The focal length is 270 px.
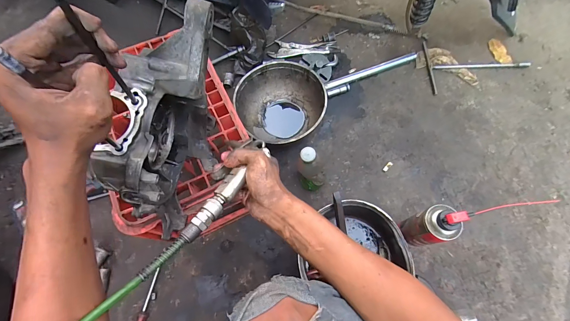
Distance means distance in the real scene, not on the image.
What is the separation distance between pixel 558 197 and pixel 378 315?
708 millimetres

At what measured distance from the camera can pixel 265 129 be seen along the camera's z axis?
798mm

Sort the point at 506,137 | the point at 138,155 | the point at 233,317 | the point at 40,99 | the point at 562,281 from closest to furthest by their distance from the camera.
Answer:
the point at 40,99
the point at 233,317
the point at 138,155
the point at 562,281
the point at 506,137

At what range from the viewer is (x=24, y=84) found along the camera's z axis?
179mm

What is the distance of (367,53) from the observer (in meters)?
0.892

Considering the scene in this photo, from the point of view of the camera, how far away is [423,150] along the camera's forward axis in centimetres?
74.5

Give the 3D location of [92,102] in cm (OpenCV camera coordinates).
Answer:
(-14.0, -4.2, 19.6)

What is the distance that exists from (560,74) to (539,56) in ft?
0.281

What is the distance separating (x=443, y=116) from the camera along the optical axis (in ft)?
2.570

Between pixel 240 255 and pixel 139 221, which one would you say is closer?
pixel 139 221

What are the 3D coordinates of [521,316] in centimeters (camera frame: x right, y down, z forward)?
(51.4, 33.9, 58.4)

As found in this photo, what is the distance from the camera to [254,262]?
0.661m

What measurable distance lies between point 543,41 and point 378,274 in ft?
3.513

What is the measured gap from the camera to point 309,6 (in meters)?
0.969

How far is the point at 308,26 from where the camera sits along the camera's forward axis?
934 mm

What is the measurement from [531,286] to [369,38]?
80.3 cm

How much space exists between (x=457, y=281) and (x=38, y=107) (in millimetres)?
778

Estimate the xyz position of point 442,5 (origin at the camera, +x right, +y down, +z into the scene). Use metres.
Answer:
(0.569, -0.561, 0.973)

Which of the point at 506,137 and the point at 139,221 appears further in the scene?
the point at 506,137

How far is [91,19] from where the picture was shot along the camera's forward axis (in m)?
0.211

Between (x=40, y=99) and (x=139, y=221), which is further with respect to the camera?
(x=139, y=221)

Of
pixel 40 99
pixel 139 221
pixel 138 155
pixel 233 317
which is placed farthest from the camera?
pixel 139 221

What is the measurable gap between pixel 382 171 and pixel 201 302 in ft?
1.838
